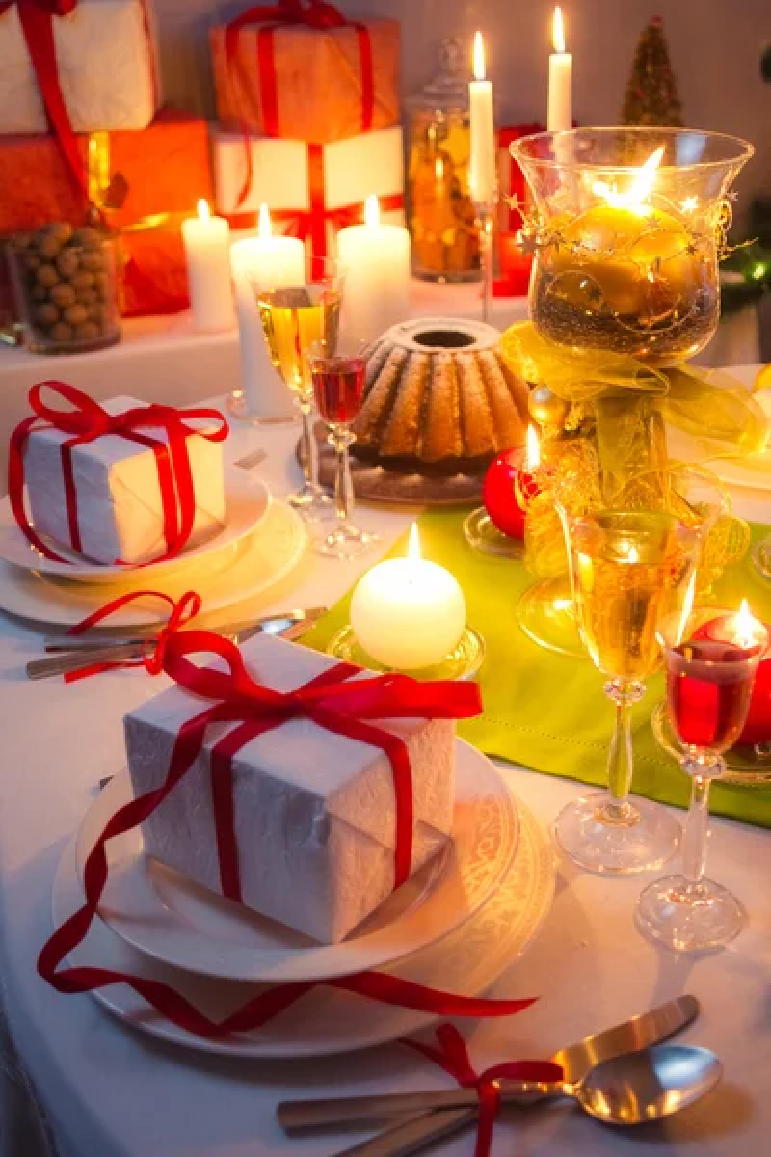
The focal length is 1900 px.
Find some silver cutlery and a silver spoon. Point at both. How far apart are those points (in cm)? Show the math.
Silver cutlery: pixel (428, 1123), depth ≈ 77.0 cm
Silver spoon: pixel (594, 1096), depth ≈ 77.9 cm
Difference across the image ≈ 6.9 cm
Depth difference = 77.9 − 77.0 = 0.9 cm
Distance = √(difference across the image² + depth difference²) = √(6.9² + 0.9²) = 7.0 cm
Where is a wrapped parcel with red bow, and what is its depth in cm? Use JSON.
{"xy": [295, 778], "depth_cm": 82.0}
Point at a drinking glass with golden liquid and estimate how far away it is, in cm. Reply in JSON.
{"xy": [629, 650], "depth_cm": 90.9}
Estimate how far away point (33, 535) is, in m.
1.214
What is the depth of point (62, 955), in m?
0.840
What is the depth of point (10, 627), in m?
1.169
